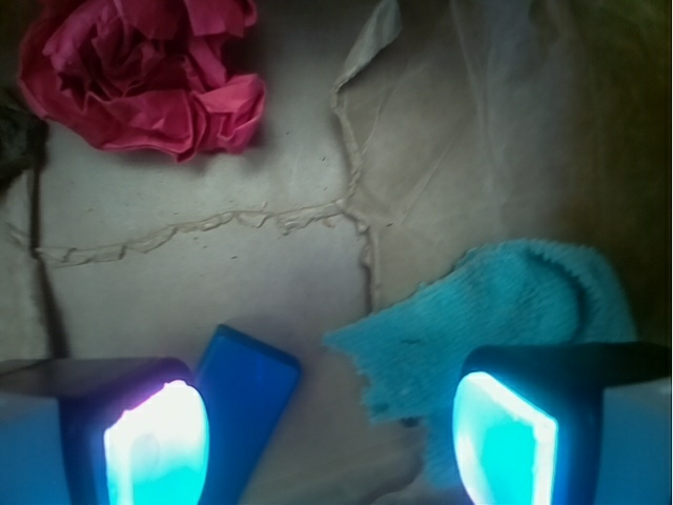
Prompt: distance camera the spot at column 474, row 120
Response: ~12.7 cm.

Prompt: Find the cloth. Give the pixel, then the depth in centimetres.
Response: column 495, row 305, 10.9 cm

